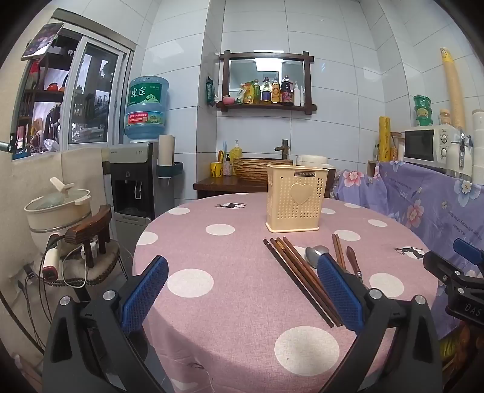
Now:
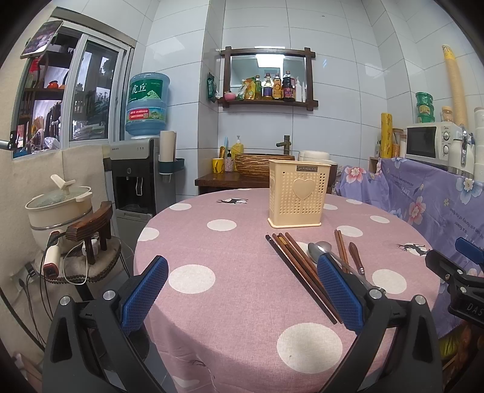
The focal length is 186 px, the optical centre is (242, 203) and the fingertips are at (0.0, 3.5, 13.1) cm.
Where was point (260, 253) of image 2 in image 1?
[258, 258]
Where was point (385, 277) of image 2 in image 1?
[383, 281]
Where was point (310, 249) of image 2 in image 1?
[307, 254]
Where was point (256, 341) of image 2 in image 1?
[254, 344]
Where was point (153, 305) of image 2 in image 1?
[152, 308]
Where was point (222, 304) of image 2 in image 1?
[220, 308]
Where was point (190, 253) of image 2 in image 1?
[189, 257]
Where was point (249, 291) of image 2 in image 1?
[247, 295]
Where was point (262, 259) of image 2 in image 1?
[259, 263]
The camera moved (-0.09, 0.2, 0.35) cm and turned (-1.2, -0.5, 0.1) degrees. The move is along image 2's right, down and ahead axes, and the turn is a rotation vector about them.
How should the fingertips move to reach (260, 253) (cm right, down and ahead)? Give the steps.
Same point in image 1: (258, 258)
Lens distortion: small
With the camera's turn undone = (258, 258) rotated by (1.2, 0.5, -0.1) degrees = (260, 254)
Disparity in y = 254 - 253 = 1 px, too small to triangulate
Depth by eye ≈ 32.1 cm
Right of the camera ≈ 3.2 cm
Down from the camera ≈ 9.0 cm
From the fingertips = (right, down, depth) - fingertips = (3.2, 9.0, 32.1) - (0.0, 3.5, 13.1) = (3.2, 5.5, 19.0) cm
Is that point where the fingertips would close? no
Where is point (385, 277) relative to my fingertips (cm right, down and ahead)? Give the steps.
Same point in image 1: (383, 281)
Lens distortion: too large to triangulate
Depth by eye ≈ 22.1 cm
Right of the camera ≈ 23.7 cm
Down from the camera ≈ 12.4 cm
From the fingertips = (right, down, depth) - fingertips = (23.7, 12.4, 22.1) - (0.0, 3.5, 13.1) = (23.7, 8.9, 9.0) cm
Is that point where the fingertips would close? no
